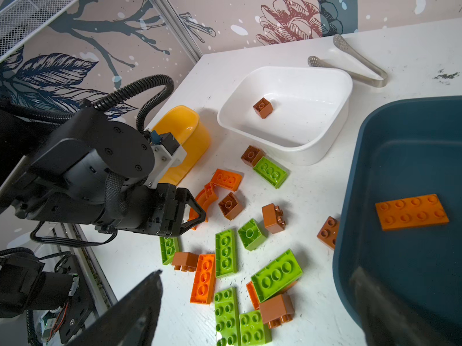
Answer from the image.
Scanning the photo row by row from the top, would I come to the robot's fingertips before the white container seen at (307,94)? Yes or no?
no

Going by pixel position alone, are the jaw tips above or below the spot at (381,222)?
below

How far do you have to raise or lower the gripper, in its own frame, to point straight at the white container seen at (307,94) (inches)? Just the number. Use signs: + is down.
-1.4

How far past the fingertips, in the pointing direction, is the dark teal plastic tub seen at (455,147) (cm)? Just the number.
16.9

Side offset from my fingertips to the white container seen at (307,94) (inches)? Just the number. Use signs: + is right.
4.0

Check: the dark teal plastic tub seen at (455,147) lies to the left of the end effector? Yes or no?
no

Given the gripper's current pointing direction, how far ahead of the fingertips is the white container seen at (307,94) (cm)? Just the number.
35.7

